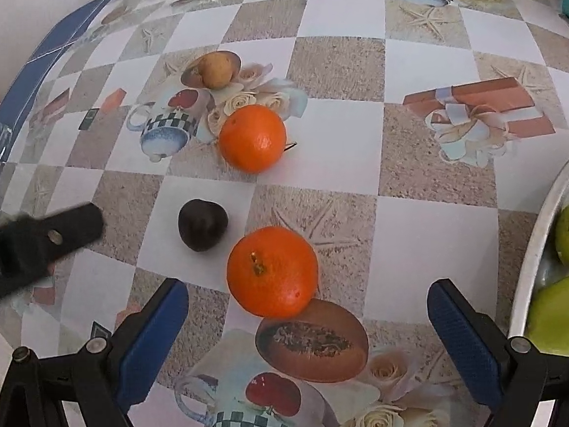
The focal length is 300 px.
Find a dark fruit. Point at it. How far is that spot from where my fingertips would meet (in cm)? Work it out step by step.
Where the fingertips would meet: pixel (308, 280), depth: about 12.9 cm
Dark fruit: pixel (202, 219), depth: about 14.4 cm
Ahead = object depth - fingertip depth = 14.4 - 12.9 = 1.5 cm
Right of the fingertips: about -5.3 cm
Down from the fingertips: about -2.5 cm
Distance = sqrt(ahead^2 + right^2 + down^2) = sqrt(1.5^2 + (-5.3)^2 + (-2.5)^2) = 6.0 cm
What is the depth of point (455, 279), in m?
0.127
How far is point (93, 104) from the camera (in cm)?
23.3
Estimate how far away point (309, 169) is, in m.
0.163
